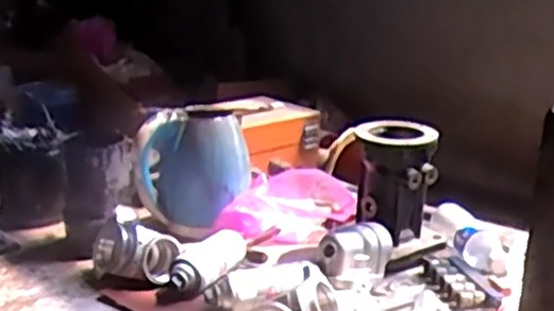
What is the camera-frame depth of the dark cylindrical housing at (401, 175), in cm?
115.5
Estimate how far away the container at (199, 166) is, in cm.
127.7
